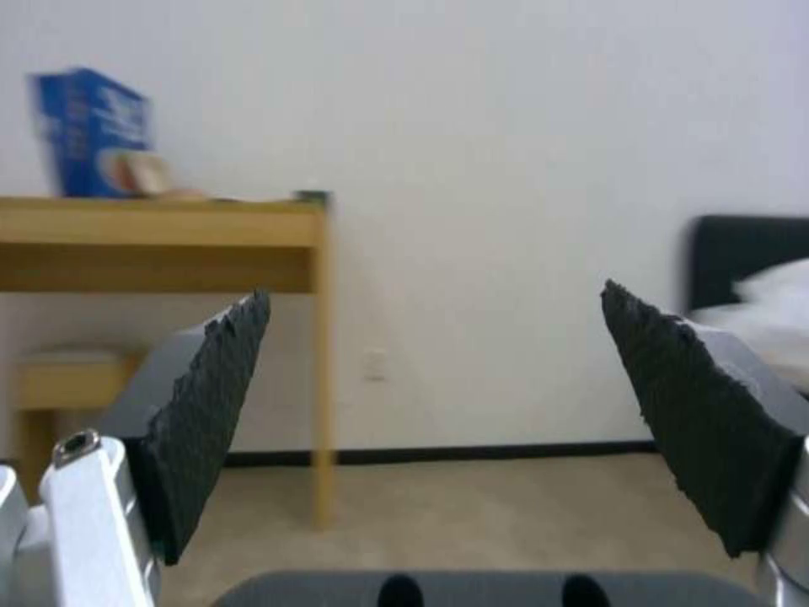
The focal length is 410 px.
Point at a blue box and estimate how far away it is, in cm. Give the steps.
Pixel: (93, 131)
Edge pixels: (43, 141), (148, 124)
Size in pixels = √((148 - 43)² + (141 - 124)²) = 106 px
Actual size ≈ 34.3 cm
Distance = focal length × actual size / size in pixels = 410 × 34.3 / 106 = 132.7 cm
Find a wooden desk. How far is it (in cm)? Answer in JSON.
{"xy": [168, 227], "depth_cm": 127.0}
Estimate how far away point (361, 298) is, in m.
1.828
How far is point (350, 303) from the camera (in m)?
1.824
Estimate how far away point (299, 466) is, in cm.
176.3
